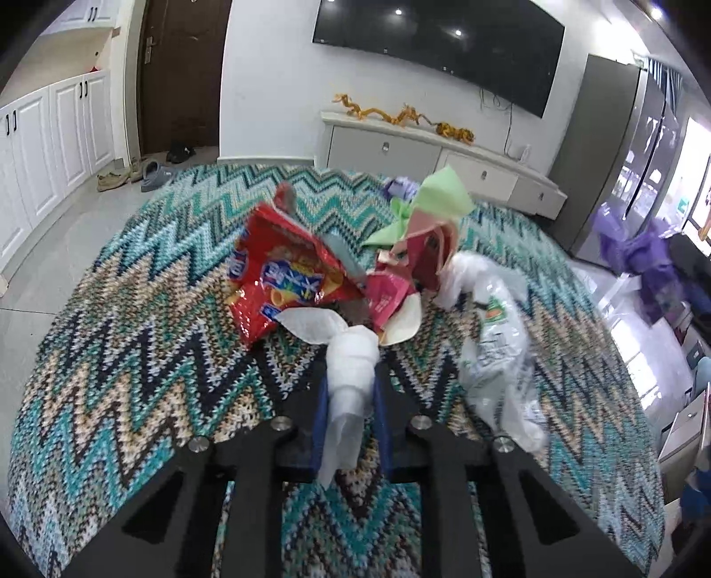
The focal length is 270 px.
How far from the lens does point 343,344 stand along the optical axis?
0.122 meters

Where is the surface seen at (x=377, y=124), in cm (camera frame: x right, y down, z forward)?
(12.7, -86.7, 115.3)

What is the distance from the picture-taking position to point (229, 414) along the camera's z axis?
0.123 metres

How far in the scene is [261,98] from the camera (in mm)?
1150

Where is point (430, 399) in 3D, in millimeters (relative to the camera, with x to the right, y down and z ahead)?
(46, 59, 149)

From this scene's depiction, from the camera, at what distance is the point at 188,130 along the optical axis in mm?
1587

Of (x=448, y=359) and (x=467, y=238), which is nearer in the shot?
(x=448, y=359)

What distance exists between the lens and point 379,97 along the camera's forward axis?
4.047 ft

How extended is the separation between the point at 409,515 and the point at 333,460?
0.050 meters

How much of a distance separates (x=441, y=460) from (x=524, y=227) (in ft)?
1.420

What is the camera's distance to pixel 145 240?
203 millimetres

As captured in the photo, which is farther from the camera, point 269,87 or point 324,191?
point 269,87

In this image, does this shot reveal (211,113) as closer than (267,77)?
No

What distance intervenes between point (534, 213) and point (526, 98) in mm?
854

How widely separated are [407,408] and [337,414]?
0.095 ft

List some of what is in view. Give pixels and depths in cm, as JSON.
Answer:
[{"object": "white tissue", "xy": [350, 369], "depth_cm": 11.2}, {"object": "zigzag rug", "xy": [133, 355], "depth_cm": 12.8}]

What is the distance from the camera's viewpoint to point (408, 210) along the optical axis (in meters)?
0.206

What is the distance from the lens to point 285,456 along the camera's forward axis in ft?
0.220
